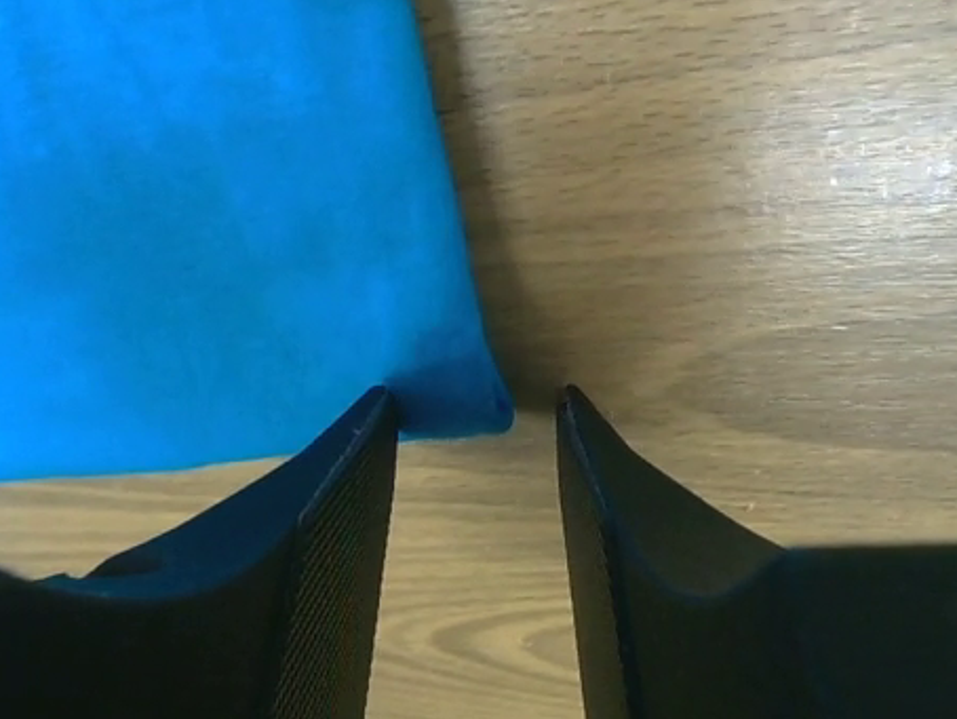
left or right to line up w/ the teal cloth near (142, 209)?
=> left
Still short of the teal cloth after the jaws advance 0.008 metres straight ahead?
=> yes
